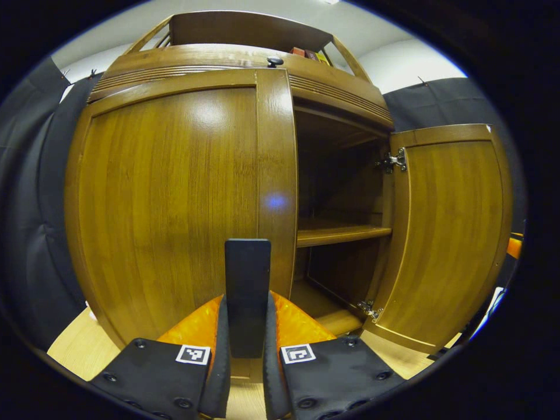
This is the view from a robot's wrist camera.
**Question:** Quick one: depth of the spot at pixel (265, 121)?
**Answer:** Its depth is about 6.4 in.

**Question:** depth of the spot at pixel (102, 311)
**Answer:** 5.7 in or so.

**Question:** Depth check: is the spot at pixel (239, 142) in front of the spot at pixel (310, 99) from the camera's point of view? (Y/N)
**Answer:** Y

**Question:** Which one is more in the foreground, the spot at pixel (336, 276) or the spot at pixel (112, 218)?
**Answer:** It looks like the spot at pixel (112, 218) is nearer.

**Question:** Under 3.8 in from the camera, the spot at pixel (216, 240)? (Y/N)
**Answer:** N

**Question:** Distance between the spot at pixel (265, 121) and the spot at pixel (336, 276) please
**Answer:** Around 18.2 in, point to point.

